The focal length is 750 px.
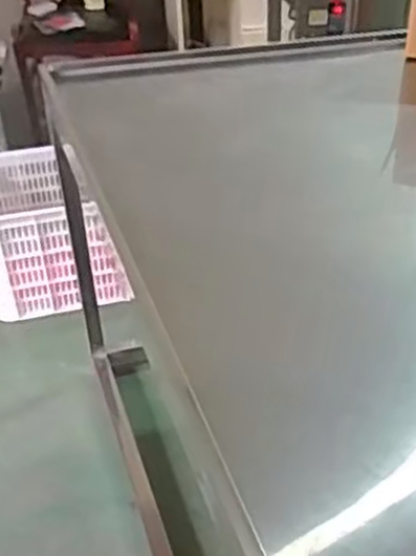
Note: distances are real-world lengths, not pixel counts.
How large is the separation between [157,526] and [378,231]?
748 mm

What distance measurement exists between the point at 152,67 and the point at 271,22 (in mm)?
1296

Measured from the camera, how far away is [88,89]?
1.446m

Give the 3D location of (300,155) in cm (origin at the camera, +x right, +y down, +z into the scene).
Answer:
(15.4, -19.5, 128.8)

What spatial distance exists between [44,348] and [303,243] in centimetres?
129.1

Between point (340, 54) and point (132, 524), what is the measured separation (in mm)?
1057

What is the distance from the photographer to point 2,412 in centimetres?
176.4

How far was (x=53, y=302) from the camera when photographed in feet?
6.879

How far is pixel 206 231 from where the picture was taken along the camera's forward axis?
103.0 cm

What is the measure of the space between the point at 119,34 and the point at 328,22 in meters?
0.714

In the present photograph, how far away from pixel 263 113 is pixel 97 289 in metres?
0.602

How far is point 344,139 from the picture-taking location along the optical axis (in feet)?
4.426

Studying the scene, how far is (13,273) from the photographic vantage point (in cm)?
201.0

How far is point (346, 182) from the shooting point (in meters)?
1.190

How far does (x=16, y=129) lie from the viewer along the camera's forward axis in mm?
2801

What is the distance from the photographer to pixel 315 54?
1.711 m

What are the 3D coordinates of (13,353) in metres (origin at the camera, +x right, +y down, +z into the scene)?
(-0.532, 0.212, 2.113)

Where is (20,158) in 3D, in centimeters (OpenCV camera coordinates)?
(-52.2, -32.0, 226.2)
